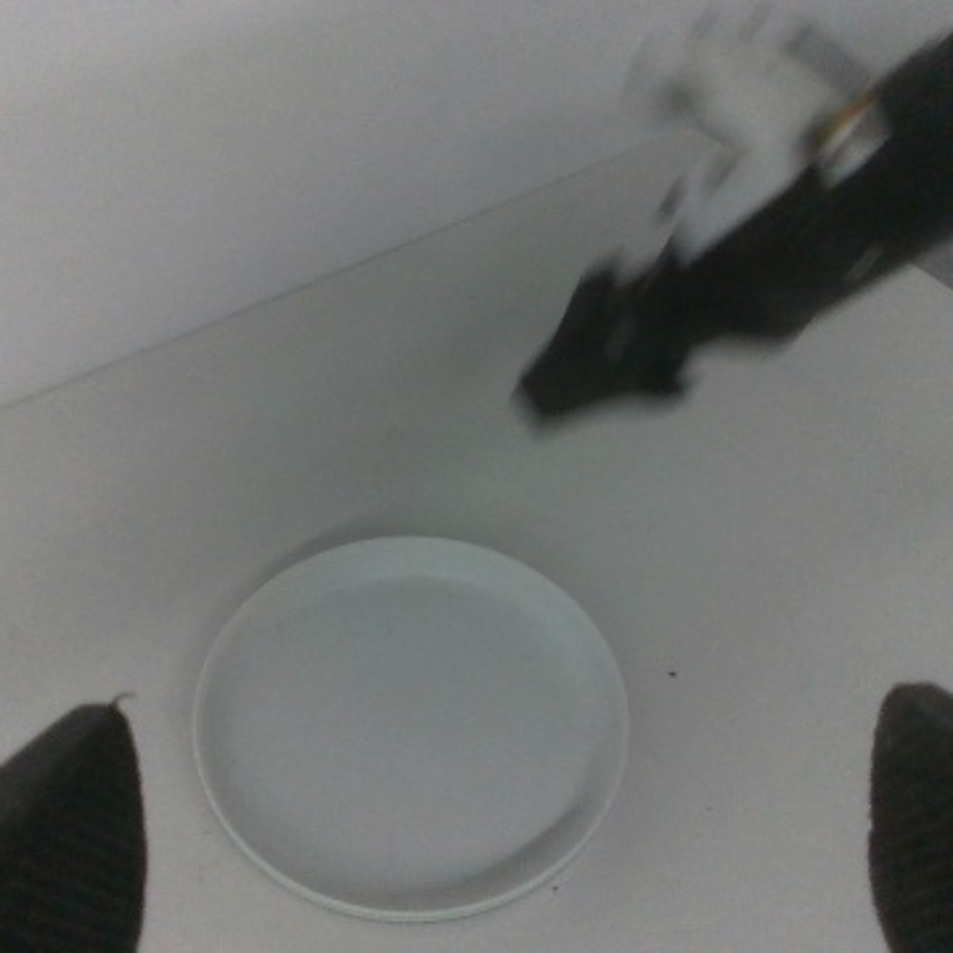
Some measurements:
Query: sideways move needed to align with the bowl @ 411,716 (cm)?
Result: left by 2.9 cm
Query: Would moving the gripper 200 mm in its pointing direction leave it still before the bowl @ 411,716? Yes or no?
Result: yes
